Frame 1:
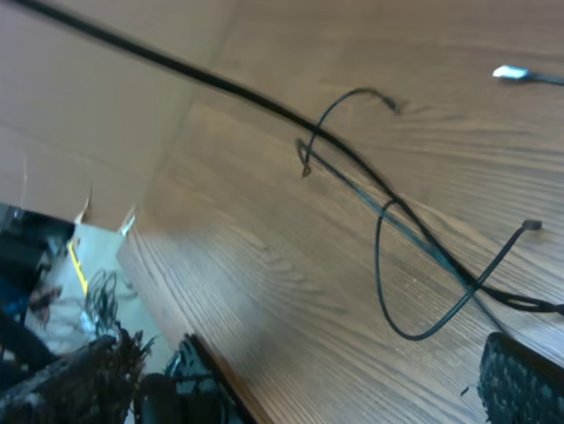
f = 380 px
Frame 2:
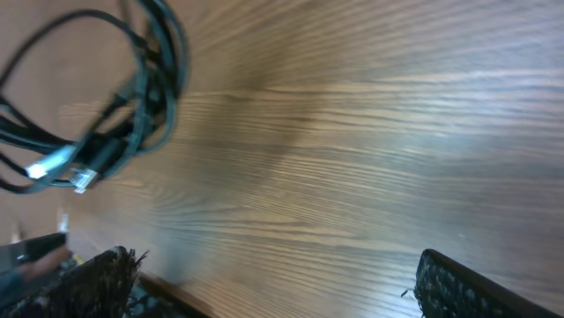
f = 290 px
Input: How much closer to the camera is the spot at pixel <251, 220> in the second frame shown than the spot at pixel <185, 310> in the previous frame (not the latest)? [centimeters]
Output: 32.0 centimeters
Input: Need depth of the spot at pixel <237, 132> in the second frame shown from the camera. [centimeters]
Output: About 40.4 centimeters
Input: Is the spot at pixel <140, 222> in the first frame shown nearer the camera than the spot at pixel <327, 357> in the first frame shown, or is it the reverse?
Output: The spot at pixel <327, 357> in the first frame shown
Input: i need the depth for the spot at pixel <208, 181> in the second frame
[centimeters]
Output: About 45.0 centimeters
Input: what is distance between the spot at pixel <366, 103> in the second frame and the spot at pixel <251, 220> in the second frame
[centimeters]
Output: About 22.3 centimeters
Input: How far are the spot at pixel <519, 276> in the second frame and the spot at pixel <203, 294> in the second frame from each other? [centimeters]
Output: About 43.5 centimeters
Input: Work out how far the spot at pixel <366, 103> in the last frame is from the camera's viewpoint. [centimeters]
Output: About 29.2 centimeters
